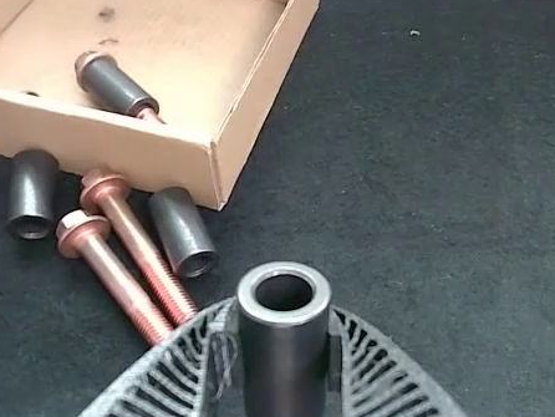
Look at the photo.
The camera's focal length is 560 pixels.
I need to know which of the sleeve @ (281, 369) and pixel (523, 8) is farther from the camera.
The more distant is pixel (523, 8).

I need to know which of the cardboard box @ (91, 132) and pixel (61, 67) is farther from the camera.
The more distant is pixel (61, 67).

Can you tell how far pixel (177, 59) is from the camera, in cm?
Depth: 28.8cm.

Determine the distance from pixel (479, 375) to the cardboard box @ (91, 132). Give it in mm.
About 170mm, straight-line.

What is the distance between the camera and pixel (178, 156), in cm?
Close to 21.5cm.

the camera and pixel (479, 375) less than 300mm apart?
Yes

